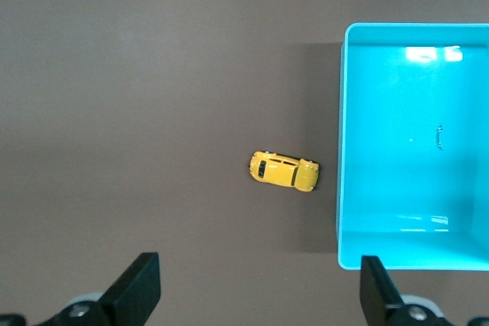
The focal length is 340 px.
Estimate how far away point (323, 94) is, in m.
0.526
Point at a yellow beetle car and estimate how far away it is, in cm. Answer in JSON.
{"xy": [270, 167], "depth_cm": 51.1}
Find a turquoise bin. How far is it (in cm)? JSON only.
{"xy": [438, 97], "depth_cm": 52.2}
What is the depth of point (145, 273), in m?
0.135
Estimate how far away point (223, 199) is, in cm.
55.3
